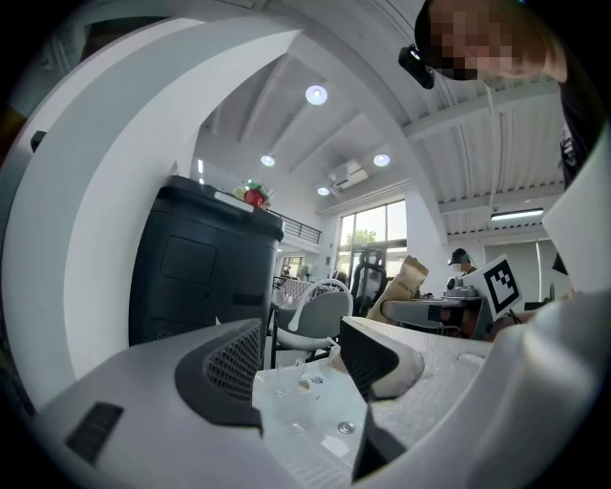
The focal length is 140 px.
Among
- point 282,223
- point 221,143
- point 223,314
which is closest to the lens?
point 223,314

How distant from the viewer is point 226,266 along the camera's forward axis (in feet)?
1.445

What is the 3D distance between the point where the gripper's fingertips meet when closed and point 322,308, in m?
0.661

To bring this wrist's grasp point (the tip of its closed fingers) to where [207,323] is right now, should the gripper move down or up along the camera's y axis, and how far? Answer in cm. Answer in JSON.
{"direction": "down", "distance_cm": 19.8}

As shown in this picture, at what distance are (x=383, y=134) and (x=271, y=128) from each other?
15.011 ft

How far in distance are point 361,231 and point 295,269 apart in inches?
138.34

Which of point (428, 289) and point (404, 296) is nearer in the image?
point (404, 296)

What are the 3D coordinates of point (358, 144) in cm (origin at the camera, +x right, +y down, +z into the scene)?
(183.6, -340.8, 413.2)

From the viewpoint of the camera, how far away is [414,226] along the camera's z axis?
4.092 m

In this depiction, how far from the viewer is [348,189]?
236.48 inches

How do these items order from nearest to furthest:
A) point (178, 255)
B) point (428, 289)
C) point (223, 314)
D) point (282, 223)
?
point (178, 255)
point (223, 314)
point (282, 223)
point (428, 289)

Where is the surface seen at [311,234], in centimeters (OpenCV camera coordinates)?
(37.8, -54.3, 723.1)

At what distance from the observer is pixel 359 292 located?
112.3cm

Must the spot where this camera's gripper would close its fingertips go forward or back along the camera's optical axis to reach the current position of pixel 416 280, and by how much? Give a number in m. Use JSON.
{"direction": "forward", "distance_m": 0.057}

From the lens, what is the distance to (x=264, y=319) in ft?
1.766

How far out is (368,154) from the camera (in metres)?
4.375

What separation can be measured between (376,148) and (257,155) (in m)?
4.507

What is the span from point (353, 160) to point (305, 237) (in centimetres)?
398.1

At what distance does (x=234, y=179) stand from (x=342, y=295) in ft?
20.160

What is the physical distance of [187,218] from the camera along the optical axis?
1.216 feet

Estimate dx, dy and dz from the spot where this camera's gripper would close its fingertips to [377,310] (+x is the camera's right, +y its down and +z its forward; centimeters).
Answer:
(9.5, 3.9, 7.0)

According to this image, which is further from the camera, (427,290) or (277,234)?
(427,290)

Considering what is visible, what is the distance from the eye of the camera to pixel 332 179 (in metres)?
5.477

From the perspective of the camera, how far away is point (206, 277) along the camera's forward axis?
1.297 feet

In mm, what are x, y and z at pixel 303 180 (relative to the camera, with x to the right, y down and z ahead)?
(-50, -2999, 6281)

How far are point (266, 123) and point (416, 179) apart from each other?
4.884 m

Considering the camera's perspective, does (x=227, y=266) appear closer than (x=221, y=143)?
Yes
